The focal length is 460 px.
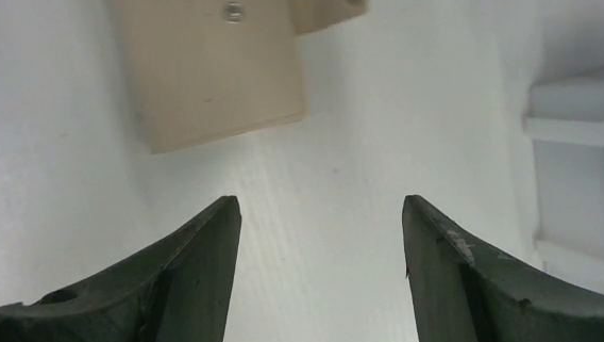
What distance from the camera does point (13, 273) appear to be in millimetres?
197

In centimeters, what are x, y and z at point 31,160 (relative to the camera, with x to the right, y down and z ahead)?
(-11.0, -0.5, 19.2)

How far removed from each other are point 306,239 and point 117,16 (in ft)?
0.462

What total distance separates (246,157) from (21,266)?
0.105 m

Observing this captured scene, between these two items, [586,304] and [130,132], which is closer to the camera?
[586,304]

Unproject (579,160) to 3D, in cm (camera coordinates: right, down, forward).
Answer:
(17.4, -0.7, 27.7)

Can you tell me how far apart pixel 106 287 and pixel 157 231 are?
141mm

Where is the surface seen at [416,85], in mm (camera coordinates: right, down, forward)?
(67, -50, 262)

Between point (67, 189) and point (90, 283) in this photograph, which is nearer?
point (90, 283)

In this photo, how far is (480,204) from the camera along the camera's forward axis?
11.65 inches

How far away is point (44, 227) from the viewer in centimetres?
19.8

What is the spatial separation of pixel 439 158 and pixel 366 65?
0.249 ft

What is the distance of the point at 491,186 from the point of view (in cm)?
29.8

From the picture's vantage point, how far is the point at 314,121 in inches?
9.44

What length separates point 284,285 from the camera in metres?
0.248

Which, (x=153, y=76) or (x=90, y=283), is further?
(x=153, y=76)

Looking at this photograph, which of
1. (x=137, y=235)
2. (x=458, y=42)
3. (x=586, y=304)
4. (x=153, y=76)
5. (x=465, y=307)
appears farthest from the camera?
(x=458, y=42)

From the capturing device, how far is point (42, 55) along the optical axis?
18.8 cm

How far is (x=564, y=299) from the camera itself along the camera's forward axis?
0.067 meters

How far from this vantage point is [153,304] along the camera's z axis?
3.02 inches

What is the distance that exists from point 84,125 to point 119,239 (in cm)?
5.2

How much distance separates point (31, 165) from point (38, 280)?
4.9 cm

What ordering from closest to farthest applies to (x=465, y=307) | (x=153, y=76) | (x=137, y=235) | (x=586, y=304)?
1. (x=586, y=304)
2. (x=465, y=307)
3. (x=153, y=76)
4. (x=137, y=235)
